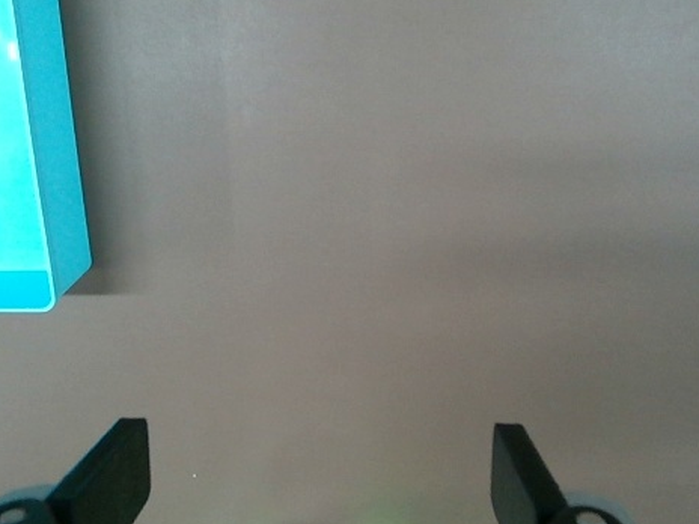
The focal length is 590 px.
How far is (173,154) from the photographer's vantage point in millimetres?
604

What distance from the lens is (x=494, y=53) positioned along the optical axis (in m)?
0.569

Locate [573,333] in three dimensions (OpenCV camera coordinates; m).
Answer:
(0.251, 0.080, 0.653)

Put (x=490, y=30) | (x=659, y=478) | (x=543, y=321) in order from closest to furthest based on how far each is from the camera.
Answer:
(x=490, y=30) < (x=543, y=321) < (x=659, y=478)

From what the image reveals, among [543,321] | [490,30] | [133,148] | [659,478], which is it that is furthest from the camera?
[659,478]

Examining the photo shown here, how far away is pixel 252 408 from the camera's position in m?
0.686

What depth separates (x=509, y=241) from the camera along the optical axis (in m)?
0.624

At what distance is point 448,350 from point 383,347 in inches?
2.88

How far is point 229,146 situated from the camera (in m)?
0.601

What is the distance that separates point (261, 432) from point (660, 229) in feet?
1.648

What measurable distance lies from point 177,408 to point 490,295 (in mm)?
382

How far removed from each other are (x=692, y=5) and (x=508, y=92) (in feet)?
0.641

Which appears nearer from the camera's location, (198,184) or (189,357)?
(198,184)

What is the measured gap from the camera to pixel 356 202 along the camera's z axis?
0.615 metres

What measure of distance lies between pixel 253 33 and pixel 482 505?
601 mm

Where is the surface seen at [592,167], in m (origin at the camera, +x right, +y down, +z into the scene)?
(0.254, -0.098, 0.600)

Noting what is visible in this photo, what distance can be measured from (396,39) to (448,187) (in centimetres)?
15.8

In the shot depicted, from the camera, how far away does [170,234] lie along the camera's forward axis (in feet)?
2.062

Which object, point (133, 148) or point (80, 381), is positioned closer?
point (133, 148)

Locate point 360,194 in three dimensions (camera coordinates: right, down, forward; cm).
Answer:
(1.2, -7.1, 61.2)

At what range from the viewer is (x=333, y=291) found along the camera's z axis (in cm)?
64.3

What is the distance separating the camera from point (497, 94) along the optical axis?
580 millimetres
